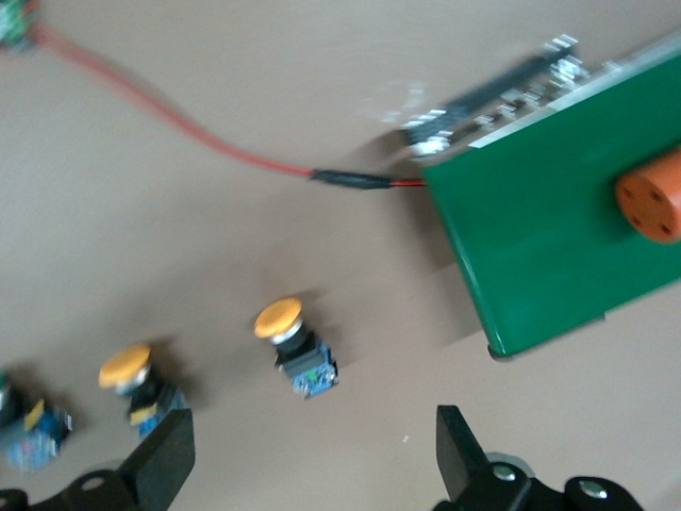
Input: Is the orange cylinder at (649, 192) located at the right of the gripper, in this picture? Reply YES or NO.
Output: YES.
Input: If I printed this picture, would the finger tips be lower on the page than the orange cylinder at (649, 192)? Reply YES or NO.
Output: YES.
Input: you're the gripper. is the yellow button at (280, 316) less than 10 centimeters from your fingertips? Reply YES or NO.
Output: NO.
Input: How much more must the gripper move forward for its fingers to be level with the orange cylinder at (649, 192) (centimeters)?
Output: 7.5
